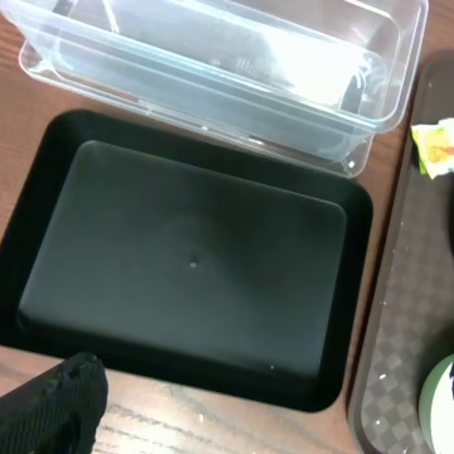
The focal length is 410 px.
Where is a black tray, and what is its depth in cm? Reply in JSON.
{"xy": [177, 266], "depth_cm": 34.3}
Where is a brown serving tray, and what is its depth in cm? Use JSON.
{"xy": [429, 319], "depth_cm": 36.3}
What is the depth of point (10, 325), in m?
0.311
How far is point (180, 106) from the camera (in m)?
0.357
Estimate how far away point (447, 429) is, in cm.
31.3
